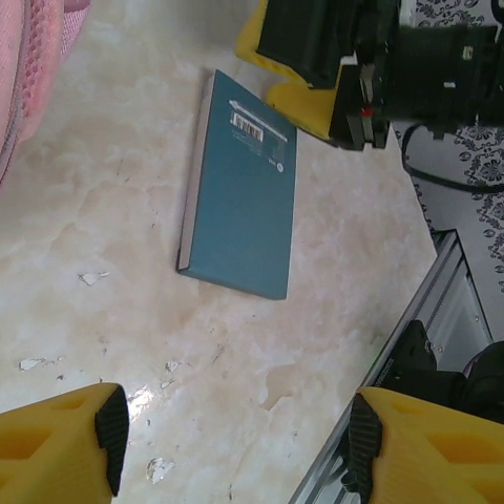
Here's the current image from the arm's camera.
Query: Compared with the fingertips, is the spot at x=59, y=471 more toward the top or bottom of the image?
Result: Bottom.
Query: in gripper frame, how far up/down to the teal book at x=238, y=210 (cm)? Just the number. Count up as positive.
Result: -2.6
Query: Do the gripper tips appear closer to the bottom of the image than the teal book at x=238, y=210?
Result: Yes.
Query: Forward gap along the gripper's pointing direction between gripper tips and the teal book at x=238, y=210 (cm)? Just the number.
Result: 20.3
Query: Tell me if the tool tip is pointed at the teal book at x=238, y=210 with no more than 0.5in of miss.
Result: No.
